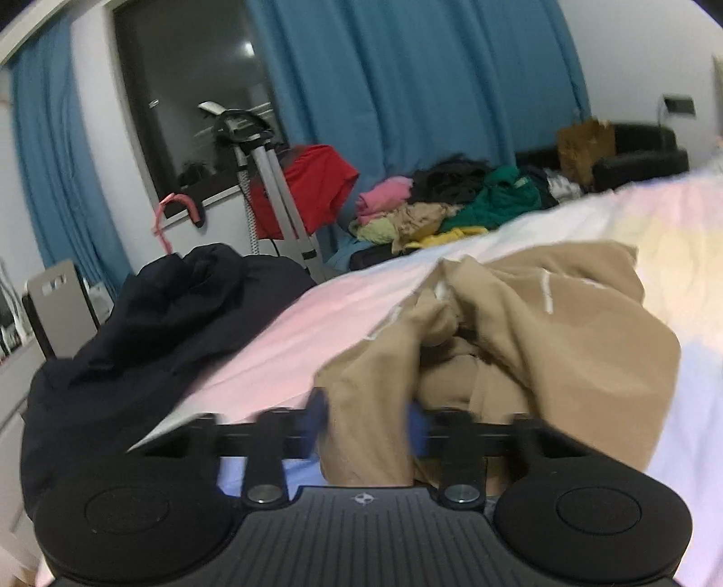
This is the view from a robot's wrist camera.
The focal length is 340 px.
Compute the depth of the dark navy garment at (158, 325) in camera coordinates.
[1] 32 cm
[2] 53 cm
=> [1] 32 cm
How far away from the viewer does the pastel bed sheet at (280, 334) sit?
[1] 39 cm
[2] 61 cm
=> [1] 39 cm
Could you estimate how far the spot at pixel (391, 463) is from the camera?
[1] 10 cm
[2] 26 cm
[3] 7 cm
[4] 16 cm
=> [1] 10 cm
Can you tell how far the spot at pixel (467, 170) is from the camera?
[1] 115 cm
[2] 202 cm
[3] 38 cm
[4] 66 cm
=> [1] 115 cm
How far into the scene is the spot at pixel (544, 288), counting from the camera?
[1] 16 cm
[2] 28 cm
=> [1] 16 cm
